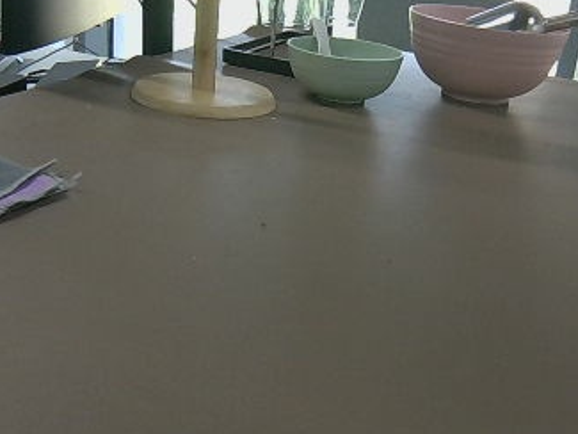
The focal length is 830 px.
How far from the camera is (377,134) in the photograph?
0.82 m

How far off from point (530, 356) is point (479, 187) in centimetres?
28.0

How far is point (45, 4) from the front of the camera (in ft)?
3.03

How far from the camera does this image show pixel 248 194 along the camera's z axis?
2.061 ft

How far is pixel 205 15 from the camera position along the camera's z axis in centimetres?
85.3

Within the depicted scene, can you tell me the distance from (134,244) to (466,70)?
553 mm

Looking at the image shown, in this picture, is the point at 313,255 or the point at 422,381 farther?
the point at 313,255

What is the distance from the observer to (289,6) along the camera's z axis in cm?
111.1

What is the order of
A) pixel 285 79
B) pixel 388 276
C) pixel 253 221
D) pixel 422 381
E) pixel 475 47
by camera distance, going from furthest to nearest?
pixel 285 79
pixel 475 47
pixel 253 221
pixel 388 276
pixel 422 381

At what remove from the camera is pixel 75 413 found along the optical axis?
36.0cm

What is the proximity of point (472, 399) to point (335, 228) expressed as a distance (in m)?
0.21

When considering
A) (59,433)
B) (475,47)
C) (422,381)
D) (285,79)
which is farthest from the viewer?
(285,79)

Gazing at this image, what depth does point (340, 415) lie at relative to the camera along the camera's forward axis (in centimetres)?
37.3

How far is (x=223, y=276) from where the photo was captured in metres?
0.49

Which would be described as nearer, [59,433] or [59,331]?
[59,433]

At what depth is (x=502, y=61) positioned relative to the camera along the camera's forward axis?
0.93 m

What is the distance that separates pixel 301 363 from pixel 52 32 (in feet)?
2.19

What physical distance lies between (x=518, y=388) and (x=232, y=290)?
0.556ft

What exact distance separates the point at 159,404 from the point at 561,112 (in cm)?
75.8

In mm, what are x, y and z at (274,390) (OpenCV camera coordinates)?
(-6, 81, 388)

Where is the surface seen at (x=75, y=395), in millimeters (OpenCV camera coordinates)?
(-94, 79, 373)

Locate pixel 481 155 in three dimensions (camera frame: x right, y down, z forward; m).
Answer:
(0.184, -0.059, 0.783)

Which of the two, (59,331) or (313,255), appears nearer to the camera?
(59,331)
